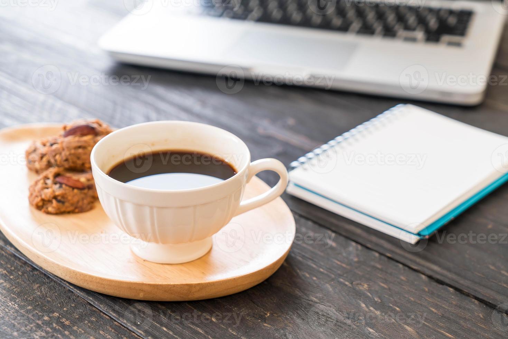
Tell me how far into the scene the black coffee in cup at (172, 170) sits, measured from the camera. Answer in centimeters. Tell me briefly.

Somewhere near 48.8 cm.

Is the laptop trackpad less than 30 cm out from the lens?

no

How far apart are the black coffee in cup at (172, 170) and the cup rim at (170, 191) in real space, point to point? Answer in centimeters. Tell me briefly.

Straight line: 5.1 cm.

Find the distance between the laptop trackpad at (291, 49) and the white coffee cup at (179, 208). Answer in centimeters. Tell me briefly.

34.0 cm

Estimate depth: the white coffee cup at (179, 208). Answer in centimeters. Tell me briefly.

44.4 cm.

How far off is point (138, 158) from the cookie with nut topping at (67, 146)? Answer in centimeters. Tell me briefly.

Somewhere around 6.5 cm.

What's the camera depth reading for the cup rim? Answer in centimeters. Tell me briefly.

I'd estimate 43.8 cm.

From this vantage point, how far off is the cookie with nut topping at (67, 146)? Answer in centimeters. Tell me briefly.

It's 53.0 cm away.

